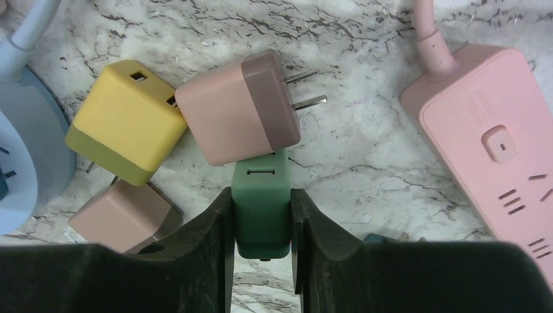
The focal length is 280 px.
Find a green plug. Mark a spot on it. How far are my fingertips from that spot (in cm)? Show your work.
Where the fingertips would meet: at (265, 193), depth ~ 14.9 cm
Green plug: at (259, 185), depth ~ 12.0 cm
Ahead = object depth - fingertip depth = 12.0 - 14.9 = -2.9 cm
Right of the fingertips ~ -0.1 cm
Down from the fingertips ~ -0.7 cm
Total distance = sqrt(ahead**2 + right**2 + down**2) = sqrt((-2.9)**2 + (-0.1)**2 + (-0.7)**2) = 3.0 cm
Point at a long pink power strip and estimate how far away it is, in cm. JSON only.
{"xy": [475, 104], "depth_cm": 11.5}
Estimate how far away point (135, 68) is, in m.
0.127
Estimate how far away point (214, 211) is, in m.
0.107
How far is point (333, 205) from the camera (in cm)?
17.4
